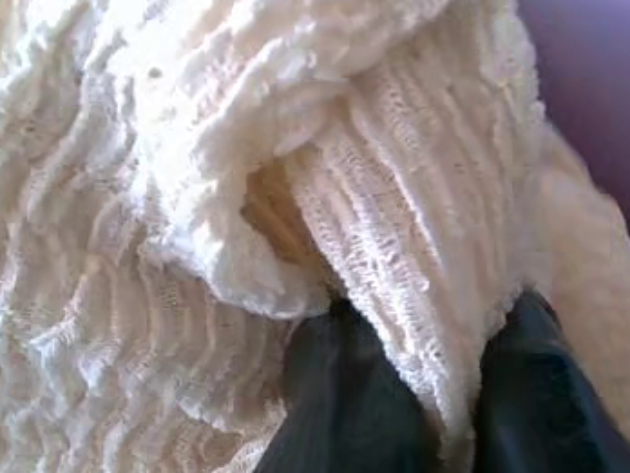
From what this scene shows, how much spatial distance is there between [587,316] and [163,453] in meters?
0.063

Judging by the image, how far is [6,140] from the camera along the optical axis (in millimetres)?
83

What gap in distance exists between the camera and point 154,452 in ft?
0.330

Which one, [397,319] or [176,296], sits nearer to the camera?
[397,319]

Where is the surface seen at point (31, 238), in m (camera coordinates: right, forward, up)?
(-0.032, 0.086, 0.000)

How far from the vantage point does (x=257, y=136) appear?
2.74 inches

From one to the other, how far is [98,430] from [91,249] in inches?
1.08

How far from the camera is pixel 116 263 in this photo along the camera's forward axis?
3.48 inches

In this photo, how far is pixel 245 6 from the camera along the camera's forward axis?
70 mm

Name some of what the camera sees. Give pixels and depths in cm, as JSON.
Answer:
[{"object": "cream ribbed cloth", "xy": [160, 174], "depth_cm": 7.5}]

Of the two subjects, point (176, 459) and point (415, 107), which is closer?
point (415, 107)

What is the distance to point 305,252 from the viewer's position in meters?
0.075

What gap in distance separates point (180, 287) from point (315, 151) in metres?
0.029

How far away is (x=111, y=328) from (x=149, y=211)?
18 mm

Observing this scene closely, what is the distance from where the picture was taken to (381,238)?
6.8 centimetres

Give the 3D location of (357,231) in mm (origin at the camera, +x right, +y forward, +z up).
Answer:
(4, 69, 0)

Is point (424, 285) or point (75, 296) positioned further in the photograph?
point (75, 296)

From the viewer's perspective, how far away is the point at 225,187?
70 millimetres
